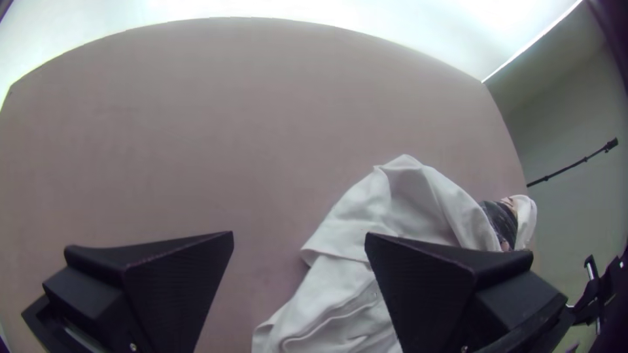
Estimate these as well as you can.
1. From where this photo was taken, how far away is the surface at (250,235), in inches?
Around 6.7 inches.
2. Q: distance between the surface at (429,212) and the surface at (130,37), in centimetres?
It's about 43.2 centimetres.
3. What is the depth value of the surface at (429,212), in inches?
That's 8.8 inches.
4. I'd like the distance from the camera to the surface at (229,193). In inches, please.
The surface at (229,193) sits about 6.9 inches away.
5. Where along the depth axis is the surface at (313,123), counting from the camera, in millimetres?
Around 222 millimetres.
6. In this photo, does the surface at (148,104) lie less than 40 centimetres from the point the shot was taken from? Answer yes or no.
Yes
